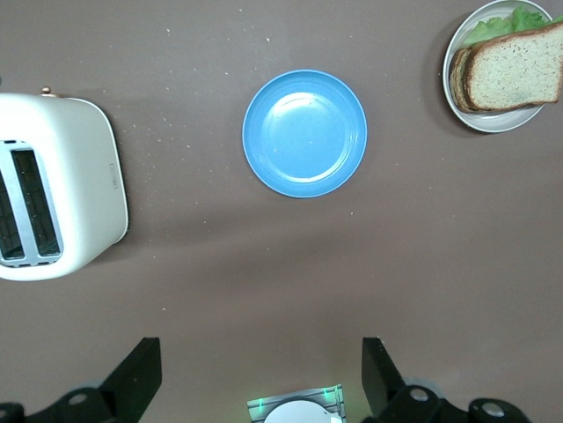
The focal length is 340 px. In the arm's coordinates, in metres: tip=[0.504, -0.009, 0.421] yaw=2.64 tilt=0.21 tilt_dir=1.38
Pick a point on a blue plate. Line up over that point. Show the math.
Blue plate: at (305, 127)
Going straight down, the gripper lands at: (261, 181)
Offset right in the image ≈ 0.075 m
Offset up in the image ≈ 0.087 m
Image right, in the arm's axes = (cos(yaw), sin(yaw)) = (cos(2.64), sin(2.64)) = (-0.877, 0.481)
Image up, in the arm's axes = (-sin(yaw), cos(yaw)) = (-0.481, -0.877)
Move = offset right × image right + offset up × image up = 0.075 × (-0.877, 0.481) + 0.087 × (-0.481, -0.877) = (-0.108, -0.040) m
Target = tip + move = (0.504, -0.009) + (-0.108, -0.040) = (0.396, -0.049) m
Distance to move = √((-0.108)² + (-0.040)²) = 0.115 m
Lined up to begin with (within 0.02 m)? 0.115 ≥ 0.02, so no
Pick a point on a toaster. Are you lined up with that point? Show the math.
Toaster: at (63, 206)
Going straight down, the gripper lands at: (261, 181)
Offset right in the image ≈ -0.233 m
Offset up in the image ≈ 0.008 m, ignoring height (the point only appears below the landing spot because of the viewpoint)
Image right, in the arm's axes = (cos(yaw), sin(yaw)) = (cos(2.64), sin(2.64)) = (-0.877, 0.481)
Image up, in the arm's axes = (-sin(yaw), cos(yaw)) = (-0.481, -0.877)
Move = offset right × image right + offset up × image up = -0.233 × (-0.877, 0.481) + 0.008 × (-0.481, -0.877) = (0.200, -0.119) m
Target = tip + move = (0.504, -0.009) + (0.200, -0.119) = (0.704, -0.128) m
Distance to move = √(0.200² + (-0.119)²) = 0.233 m
Lined up (within 0.02 m)? 0.233 ≥ 0.02, so no
